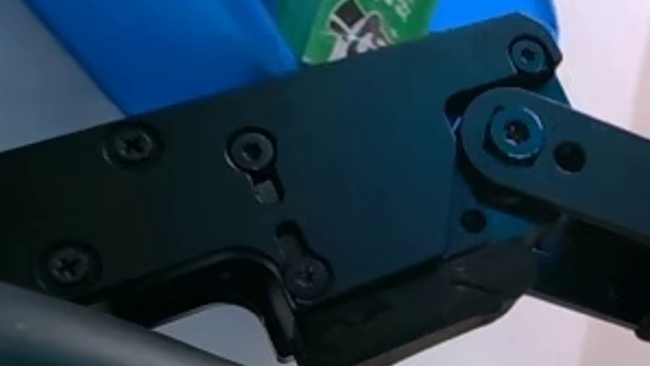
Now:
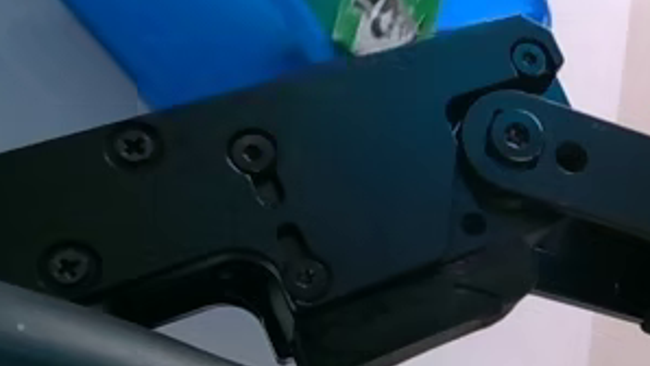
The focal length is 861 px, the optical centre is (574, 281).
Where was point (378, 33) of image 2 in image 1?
[356, 55]
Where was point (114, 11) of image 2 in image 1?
[77, 15]
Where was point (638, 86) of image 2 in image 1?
out of view
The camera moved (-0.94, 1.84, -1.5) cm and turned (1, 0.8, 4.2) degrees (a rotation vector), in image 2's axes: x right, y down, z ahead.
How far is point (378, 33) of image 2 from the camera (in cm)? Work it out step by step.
Match in image 1: (356, 55)
Lens distortion: small
With the camera's turn undone = (356, 55) rotated by (-1, -0.8, -4.2) degrees = (329, 87)
Disparity in y = 87 - 33 = 54 px
Pixels from centre = 87 - 281 = -194 px
Depth = (focal length * move down - pixels from centre * move ahead) / disparity = (861 * 1.84 - (-194) * (-1.5)) / 54 = (1584.24 - 291) / 54 = 1293.24 / 54 = 23.9 cm
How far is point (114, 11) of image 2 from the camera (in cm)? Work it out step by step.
Match in image 1: (77, 15)
Lens distortion: too large to triangulate
Depth ~ 22.9 cm
